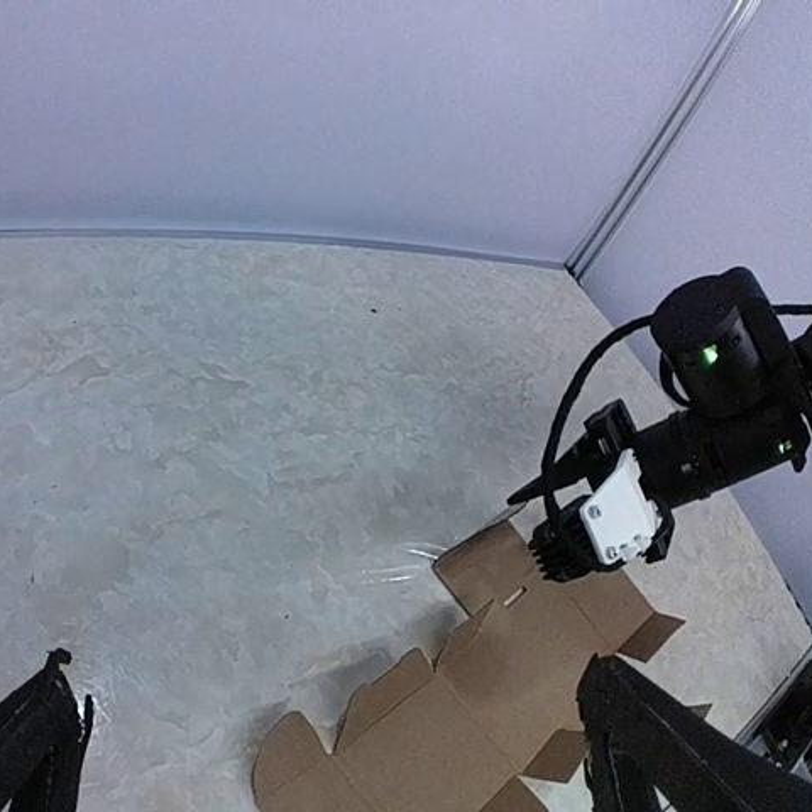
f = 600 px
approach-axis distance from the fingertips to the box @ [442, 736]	16.6 centimeters.
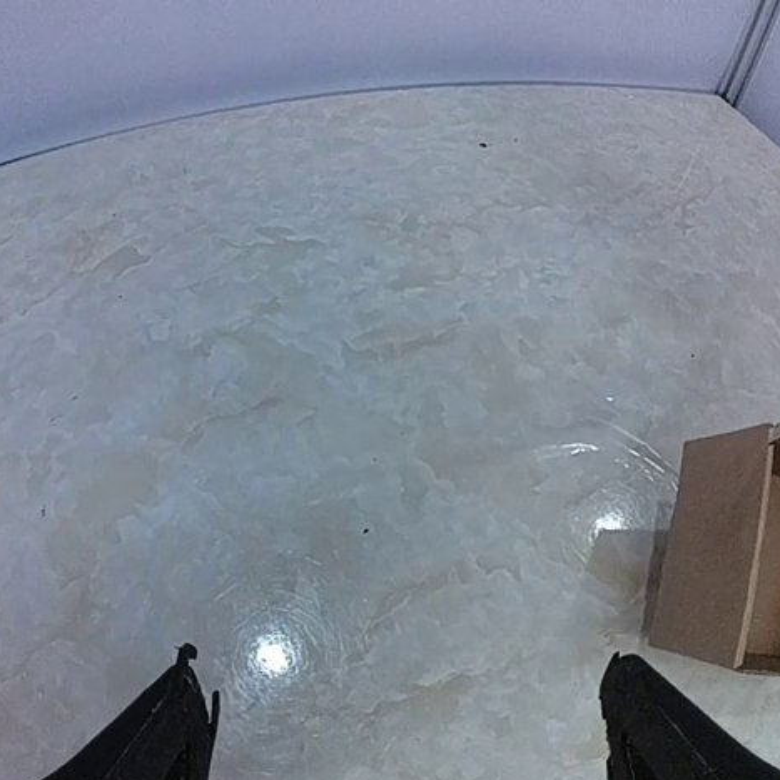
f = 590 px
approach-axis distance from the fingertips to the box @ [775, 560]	14.1 centimeters.
